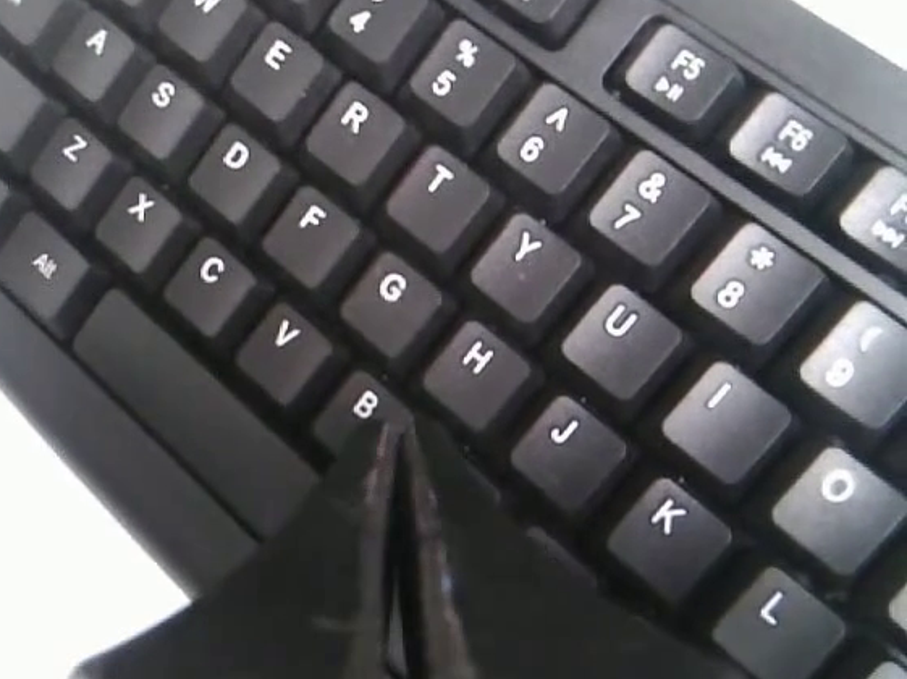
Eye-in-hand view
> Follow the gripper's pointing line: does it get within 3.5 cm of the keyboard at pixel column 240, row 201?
no
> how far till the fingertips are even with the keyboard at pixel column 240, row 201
4 cm
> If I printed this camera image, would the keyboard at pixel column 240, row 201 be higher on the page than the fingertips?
yes
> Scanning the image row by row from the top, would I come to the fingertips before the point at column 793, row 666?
yes
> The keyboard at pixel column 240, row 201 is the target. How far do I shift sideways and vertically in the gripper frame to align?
left: 3 cm, up: 4 cm
